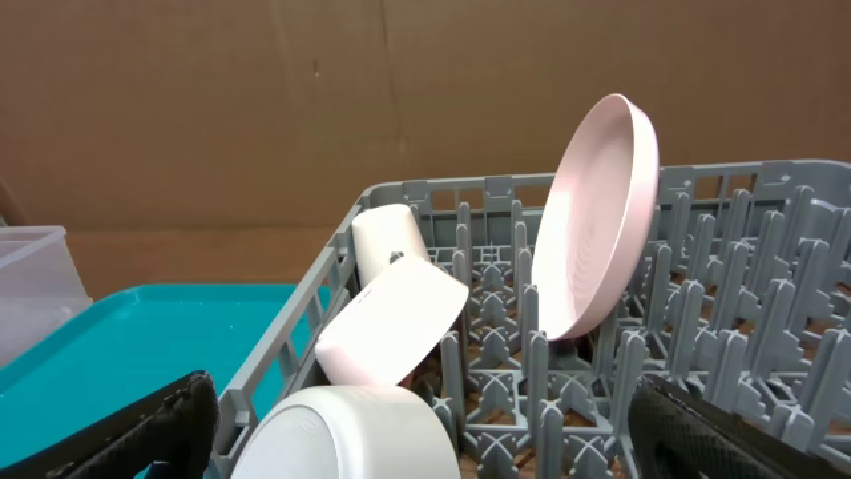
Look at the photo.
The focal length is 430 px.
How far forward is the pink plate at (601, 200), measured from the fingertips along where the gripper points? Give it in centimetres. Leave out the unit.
25.3
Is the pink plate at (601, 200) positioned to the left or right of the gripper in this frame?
right
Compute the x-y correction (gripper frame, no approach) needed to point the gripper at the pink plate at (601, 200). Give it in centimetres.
right 14.1, down 4.4
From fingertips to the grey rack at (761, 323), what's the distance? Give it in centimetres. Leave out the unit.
29.6
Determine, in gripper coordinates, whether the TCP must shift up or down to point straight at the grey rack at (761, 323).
down
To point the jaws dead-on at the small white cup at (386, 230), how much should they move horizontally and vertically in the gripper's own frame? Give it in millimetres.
left 33, down 81
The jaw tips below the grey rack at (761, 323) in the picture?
yes
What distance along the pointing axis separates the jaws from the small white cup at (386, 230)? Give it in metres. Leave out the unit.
0.278
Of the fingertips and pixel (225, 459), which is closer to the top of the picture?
the fingertips
